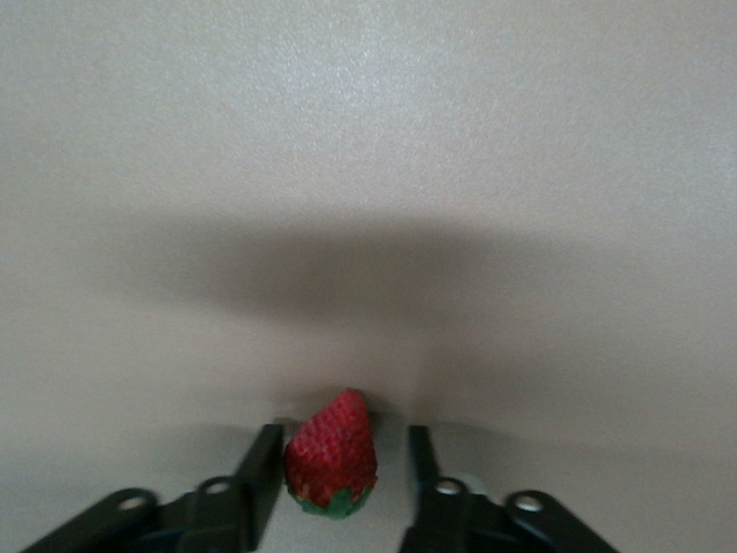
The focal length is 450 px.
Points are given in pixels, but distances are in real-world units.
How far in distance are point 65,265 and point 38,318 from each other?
0.070ft

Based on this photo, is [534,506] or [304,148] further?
[304,148]

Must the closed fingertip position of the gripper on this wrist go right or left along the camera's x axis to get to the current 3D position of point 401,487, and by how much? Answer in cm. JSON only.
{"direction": "right", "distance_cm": 2.1}

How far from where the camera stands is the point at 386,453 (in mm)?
159

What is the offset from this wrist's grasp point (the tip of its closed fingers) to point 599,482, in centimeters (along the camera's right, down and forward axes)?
(9.5, 1.3, 0.1)

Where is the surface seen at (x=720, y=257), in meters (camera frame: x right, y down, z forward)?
(0.115, -0.008, 0.146)

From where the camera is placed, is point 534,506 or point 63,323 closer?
point 534,506

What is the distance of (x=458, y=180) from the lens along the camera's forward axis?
0.14 metres

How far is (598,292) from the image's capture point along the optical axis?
0.485 ft

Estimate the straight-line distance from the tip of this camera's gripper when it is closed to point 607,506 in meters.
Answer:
0.10

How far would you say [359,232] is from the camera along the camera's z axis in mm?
141

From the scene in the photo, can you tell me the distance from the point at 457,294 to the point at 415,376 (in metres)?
0.03

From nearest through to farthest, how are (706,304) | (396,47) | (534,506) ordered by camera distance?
(534,506) < (396,47) < (706,304)

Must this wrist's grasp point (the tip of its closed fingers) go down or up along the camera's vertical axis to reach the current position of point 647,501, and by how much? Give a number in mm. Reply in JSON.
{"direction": "down", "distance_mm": 21}

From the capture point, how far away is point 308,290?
14.5cm

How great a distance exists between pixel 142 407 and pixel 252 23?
0.13 meters

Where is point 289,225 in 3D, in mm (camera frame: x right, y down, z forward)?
(-26, -18, 140)

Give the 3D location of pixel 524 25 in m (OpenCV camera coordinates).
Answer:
(0.044, -0.074, 0.128)

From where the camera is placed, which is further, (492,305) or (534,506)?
(492,305)

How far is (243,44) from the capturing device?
0.419 feet

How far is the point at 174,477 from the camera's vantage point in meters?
0.16

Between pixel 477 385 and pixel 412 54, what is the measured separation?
108 millimetres

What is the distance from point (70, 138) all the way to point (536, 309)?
6.11 inches

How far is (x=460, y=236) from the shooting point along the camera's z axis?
5.60 inches

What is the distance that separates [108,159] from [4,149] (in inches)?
1.22

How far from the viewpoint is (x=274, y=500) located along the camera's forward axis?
151 millimetres

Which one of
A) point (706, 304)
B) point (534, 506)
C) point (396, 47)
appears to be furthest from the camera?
point (706, 304)
